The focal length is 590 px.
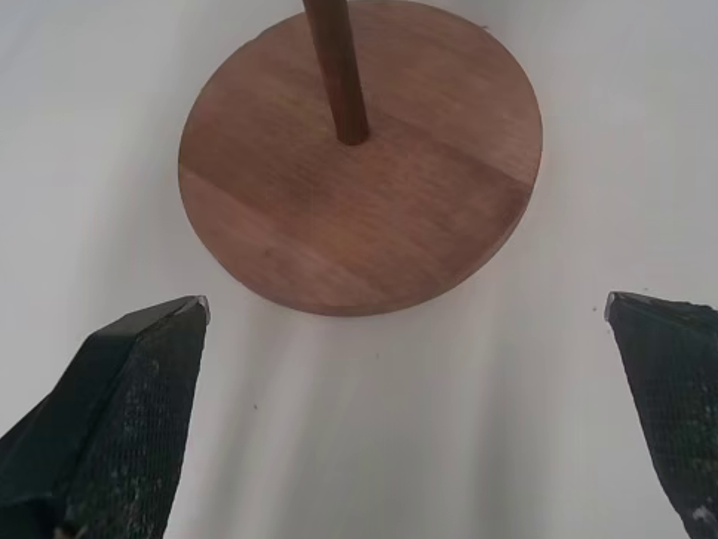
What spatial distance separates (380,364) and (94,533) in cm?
15.0

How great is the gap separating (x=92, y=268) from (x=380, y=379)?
0.434 ft

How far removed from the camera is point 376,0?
10.15 inches

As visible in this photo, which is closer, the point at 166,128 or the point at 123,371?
the point at 123,371

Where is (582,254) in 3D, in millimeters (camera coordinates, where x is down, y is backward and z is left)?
(-5, -210, -80)

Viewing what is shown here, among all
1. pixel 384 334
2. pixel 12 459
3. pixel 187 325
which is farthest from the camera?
pixel 384 334

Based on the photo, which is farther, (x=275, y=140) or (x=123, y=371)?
(x=275, y=140)

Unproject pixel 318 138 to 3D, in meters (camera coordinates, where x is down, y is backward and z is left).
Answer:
(-0.052, -0.231, 0.016)

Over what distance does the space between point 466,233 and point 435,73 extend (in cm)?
7.4

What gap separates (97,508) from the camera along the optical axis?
0.208 feet

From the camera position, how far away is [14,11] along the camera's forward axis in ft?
1.044

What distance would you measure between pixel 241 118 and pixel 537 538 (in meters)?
0.189

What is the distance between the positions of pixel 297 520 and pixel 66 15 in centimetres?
28.4

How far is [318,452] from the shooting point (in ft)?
0.657

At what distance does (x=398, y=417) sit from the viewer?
0.657 feet

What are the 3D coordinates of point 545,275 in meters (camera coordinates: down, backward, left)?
(0.002, -0.210, -0.067)

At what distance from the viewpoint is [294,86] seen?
244 millimetres

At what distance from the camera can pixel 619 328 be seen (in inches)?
3.96

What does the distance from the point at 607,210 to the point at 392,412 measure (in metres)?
0.108

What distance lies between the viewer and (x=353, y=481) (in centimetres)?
19.5

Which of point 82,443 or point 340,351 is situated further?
point 340,351

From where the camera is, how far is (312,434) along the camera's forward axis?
0.667 ft

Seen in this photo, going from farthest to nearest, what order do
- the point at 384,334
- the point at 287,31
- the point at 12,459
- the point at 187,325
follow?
the point at 287,31 > the point at 384,334 > the point at 187,325 > the point at 12,459
